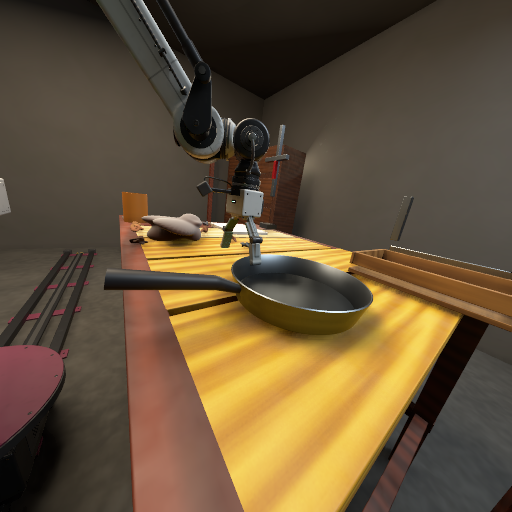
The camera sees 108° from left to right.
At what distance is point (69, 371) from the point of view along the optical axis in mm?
876

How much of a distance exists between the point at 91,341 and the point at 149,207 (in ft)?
7.358

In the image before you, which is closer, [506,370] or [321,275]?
[321,275]

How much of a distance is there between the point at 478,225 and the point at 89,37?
4.185 m

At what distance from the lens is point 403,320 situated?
1.030 feet

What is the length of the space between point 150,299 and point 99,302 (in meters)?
1.563

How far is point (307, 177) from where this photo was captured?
8.760ft

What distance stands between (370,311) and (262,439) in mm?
284

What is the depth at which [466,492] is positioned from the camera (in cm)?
65.1

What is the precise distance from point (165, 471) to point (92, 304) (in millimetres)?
1737

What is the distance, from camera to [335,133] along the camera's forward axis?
90.34 inches

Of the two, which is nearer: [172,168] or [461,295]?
[461,295]

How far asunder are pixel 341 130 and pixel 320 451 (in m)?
2.856

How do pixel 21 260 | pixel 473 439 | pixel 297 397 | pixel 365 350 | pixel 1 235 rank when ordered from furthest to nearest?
pixel 1 235, pixel 21 260, pixel 473 439, pixel 365 350, pixel 297 397

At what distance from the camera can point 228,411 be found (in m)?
0.144

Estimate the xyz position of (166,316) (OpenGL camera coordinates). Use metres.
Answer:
(-0.118, -0.080, -0.243)

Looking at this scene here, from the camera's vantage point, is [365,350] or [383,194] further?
[383,194]

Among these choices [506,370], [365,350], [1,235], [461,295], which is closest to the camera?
[365,350]

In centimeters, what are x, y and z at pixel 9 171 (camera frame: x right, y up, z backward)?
(-264.3, 90.6, -197.4)

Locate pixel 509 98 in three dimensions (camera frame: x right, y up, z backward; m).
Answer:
(1.758, 1.092, -1.277)

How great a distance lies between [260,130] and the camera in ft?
1.164

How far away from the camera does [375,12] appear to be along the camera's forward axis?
168.0 cm

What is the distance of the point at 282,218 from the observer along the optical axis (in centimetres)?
238.2
